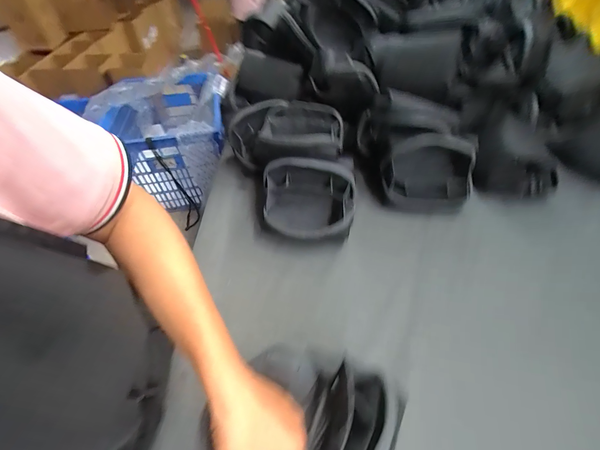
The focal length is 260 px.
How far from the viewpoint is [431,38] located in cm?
62.8

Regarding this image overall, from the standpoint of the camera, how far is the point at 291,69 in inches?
29.40

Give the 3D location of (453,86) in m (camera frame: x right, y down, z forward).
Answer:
(0.360, -0.325, 0.618)

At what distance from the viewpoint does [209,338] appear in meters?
0.218

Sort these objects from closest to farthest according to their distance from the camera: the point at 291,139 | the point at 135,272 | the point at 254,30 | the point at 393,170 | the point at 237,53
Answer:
1. the point at 135,272
2. the point at 291,139
3. the point at 393,170
4. the point at 254,30
5. the point at 237,53

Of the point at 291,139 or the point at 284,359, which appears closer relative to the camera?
the point at 284,359

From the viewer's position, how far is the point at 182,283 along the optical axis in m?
0.237

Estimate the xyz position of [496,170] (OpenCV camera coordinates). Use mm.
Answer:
(402, -111, 540)

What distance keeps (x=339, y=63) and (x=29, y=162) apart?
615 millimetres

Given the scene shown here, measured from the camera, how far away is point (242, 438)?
19.0cm

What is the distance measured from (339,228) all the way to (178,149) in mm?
1413

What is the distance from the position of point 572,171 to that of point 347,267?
50.7 cm

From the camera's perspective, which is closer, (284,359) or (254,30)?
(284,359)

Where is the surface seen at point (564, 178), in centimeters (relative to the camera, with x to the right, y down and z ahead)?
(54.7, -9.6, 54.6)

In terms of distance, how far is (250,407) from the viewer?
20.0cm

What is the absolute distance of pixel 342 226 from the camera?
1.512ft

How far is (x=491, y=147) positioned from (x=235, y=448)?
0.662 m

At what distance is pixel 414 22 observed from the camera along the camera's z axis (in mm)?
683

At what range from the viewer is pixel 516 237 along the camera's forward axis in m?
0.531

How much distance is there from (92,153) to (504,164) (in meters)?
0.659

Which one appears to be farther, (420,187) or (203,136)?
(203,136)

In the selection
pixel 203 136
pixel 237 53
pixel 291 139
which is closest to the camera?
pixel 291 139

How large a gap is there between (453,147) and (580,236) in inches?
12.43
